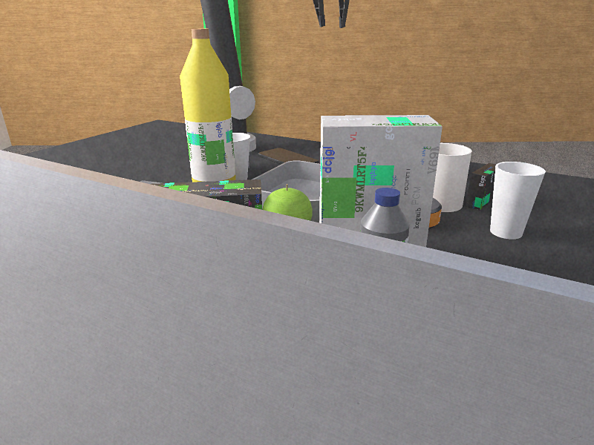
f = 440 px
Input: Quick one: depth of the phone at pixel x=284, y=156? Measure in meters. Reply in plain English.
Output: About 1.110 meters from the camera.
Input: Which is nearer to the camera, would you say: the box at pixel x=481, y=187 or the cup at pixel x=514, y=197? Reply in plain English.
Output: The cup is the nearer one.
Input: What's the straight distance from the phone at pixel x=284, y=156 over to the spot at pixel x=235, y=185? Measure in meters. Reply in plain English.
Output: About 0.400 meters, straight-line.
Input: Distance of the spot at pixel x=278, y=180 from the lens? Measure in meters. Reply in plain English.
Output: The camera is 0.932 meters from the spot at pixel x=278, y=180.
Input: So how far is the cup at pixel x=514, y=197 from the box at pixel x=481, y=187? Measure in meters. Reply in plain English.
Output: My estimate is 0.126 meters.
